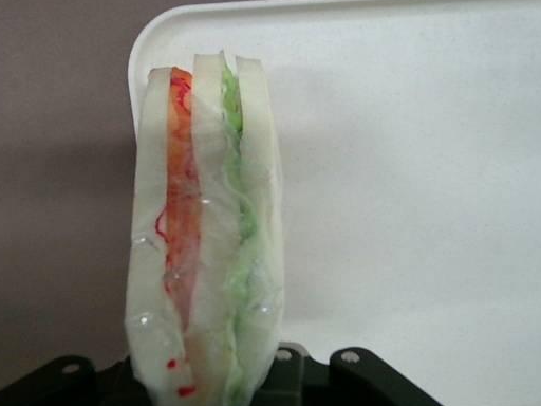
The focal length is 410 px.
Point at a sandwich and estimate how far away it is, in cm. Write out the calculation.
Position in the image: (205, 234)
Opposite edges: (131, 240), (283, 249)
Apparent span = √((283 − 131)² + (249 − 240)²) = 152 px
Actual span ≈ 4.0 cm
Distance = focal length × actual span ÷ apparent span = 410 × 4.0 ÷ 152 = 10.8 cm
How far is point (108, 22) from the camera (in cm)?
21.8
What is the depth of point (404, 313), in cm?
24.5
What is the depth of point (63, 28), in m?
0.218
